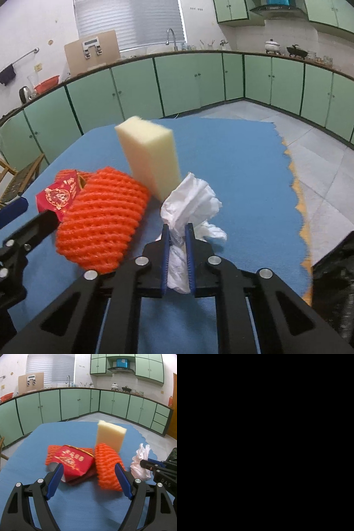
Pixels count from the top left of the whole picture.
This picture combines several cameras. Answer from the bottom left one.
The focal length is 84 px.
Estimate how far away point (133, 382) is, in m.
1.802
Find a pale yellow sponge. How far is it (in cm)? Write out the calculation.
Pixel: (110, 437)
Opposite edges: (97, 432), (123, 441)
Apparent size = sqrt((123 - 97)^2 + (441 - 432)^2) = 28 px
Actual size: about 7.3 cm
Depth = focal length * actual size / apparent size = 84 * 7.3 / 28 = 21.9 cm
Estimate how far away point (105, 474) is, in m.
0.127
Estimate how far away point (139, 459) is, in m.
0.165
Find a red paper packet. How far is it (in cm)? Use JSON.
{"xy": [74, 461], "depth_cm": 17.7}
